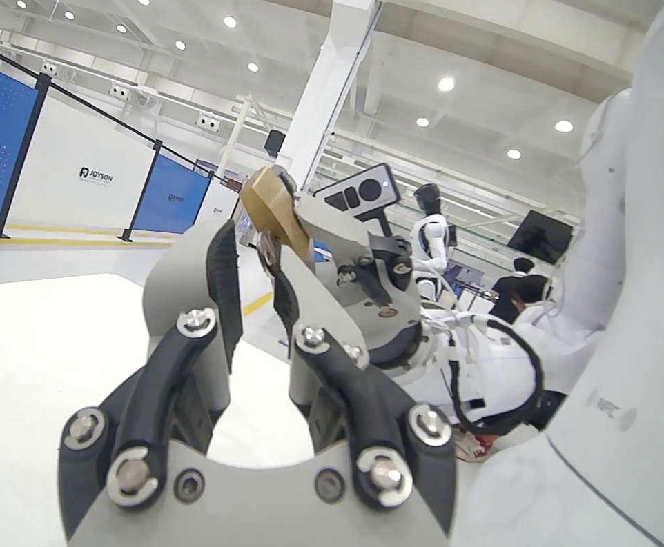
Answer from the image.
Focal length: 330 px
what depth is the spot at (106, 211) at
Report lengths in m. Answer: Relative to the camera, the spot at (106, 211) sits at a depth of 2.79 m.
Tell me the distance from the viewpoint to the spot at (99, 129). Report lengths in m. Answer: Looking through the camera, the spot at (99, 129) is about 2.29 m away.
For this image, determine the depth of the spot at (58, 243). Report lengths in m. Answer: The range from the camera to the spot at (58, 243) is 2.16 m.
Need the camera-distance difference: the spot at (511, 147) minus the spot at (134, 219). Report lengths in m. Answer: The front-to-back separation from the spot at (134, 219) back to the spot at (511, 147) is 5.51 m.
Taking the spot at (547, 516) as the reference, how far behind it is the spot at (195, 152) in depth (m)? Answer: The depth gap between the spot at (547, 516) and the farther spot at (195, 152) is 7.39 m.
